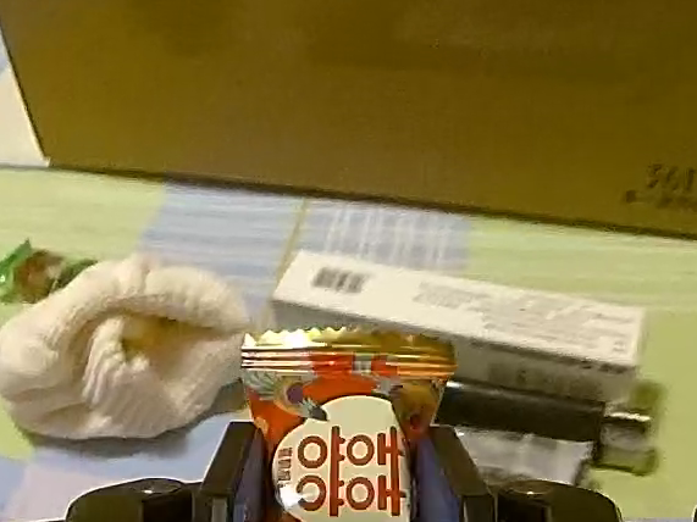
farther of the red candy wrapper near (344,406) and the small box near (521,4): the small box
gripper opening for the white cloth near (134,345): 6.0 centimetres
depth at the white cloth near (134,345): 29.9 centimetres
